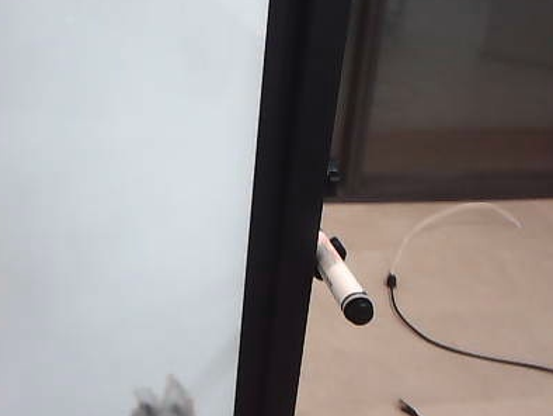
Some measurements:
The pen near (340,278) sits 0.344 meters from the camera.
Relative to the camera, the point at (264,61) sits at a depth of 0.312 meters.
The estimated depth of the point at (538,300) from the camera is 1.825 meters.
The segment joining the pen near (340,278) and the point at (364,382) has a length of 1.195 meters.
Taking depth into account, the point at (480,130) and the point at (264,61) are 2.014 meters apart.
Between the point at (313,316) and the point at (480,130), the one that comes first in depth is the point at (313,316).
